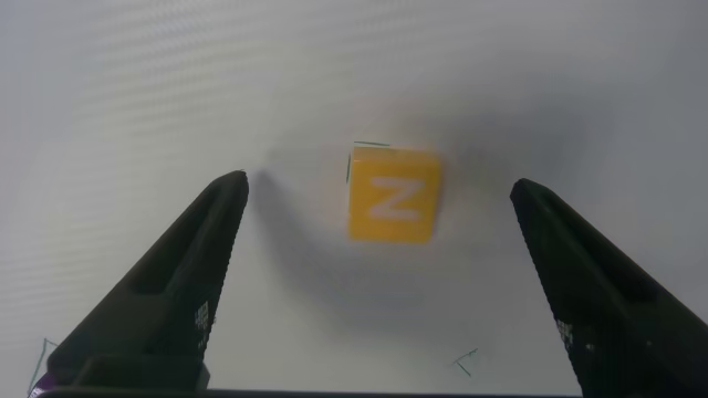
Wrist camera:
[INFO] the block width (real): 29 millimetres
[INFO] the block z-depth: 116 millimetres
